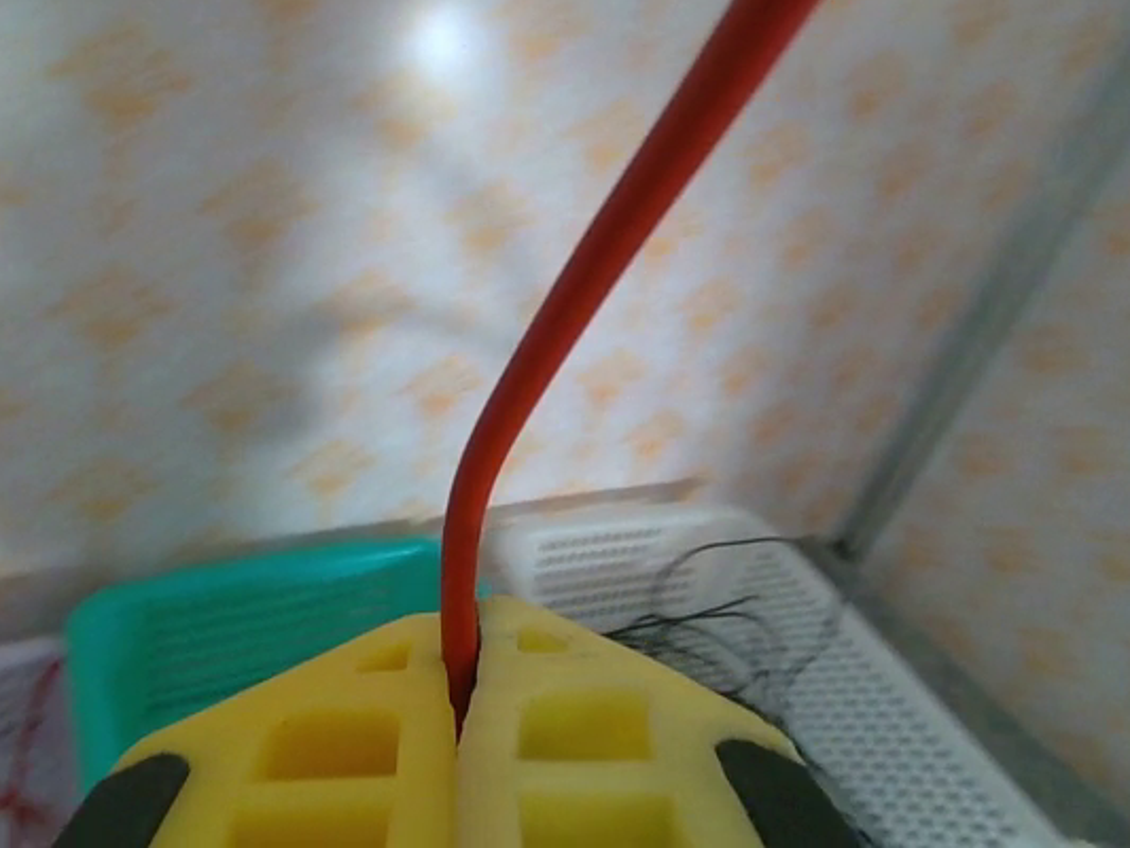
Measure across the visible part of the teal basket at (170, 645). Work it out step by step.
Real span ≈ 21.9 cm
Edge pixels: (72, 701), (383, 541)
Apparent span = √((383 - 72)² + (701 - 541)²) = 350 px
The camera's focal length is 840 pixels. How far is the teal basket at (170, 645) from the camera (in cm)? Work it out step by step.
Distance = focal length · real span / apparent span = 840 · 21.9 / 350 = 52.6 cm
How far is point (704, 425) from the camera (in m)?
0.725
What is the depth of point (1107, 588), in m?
0.729
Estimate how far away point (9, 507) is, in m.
0.476
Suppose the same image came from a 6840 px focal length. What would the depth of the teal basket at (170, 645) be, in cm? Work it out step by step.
Distance = focal length · real span / apparent span = 6840 · 21.9 / 350 = 428.0 cm
